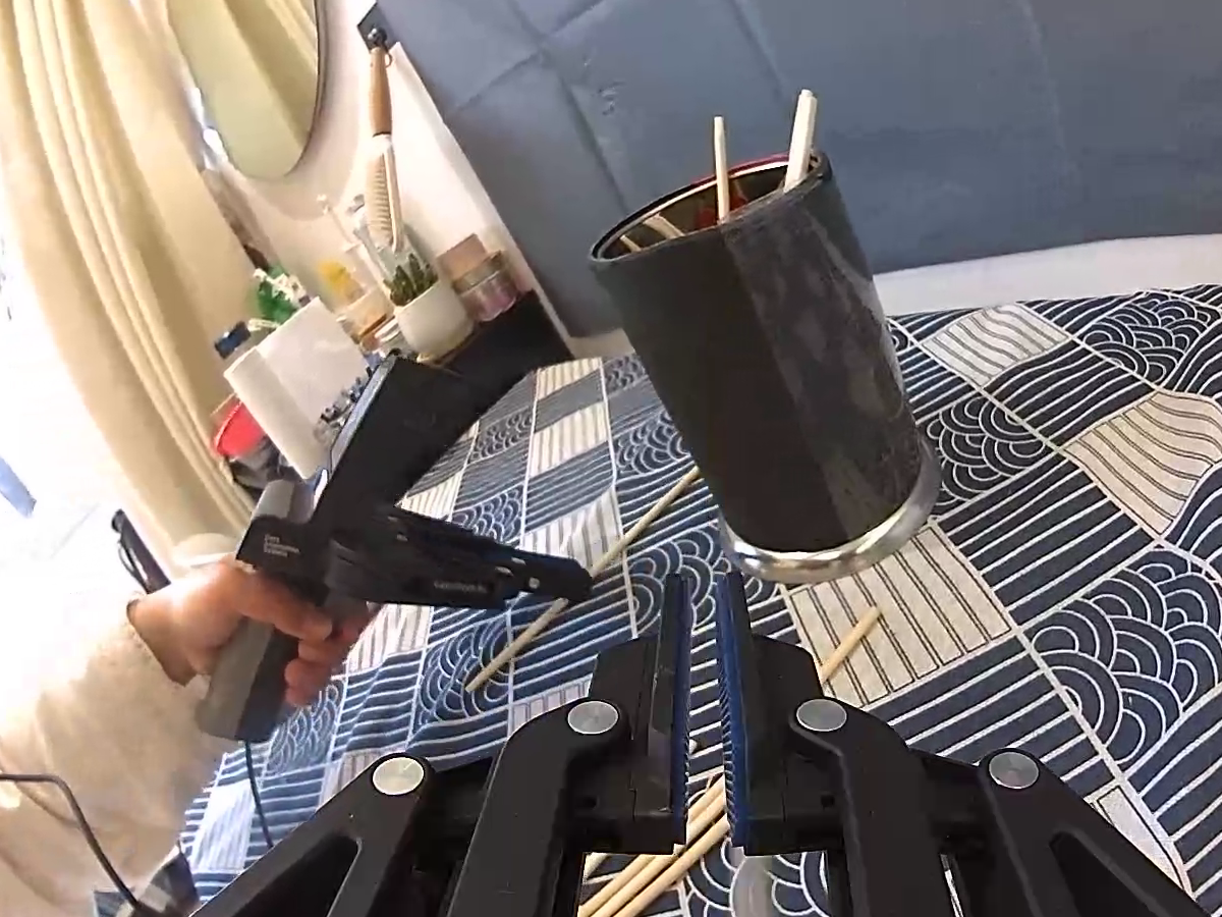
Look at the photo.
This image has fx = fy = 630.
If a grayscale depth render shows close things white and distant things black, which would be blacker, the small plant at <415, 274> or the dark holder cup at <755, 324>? The small plant
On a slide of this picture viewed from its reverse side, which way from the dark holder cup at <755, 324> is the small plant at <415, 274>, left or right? Right
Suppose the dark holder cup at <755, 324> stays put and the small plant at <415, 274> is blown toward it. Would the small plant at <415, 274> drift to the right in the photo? Yes
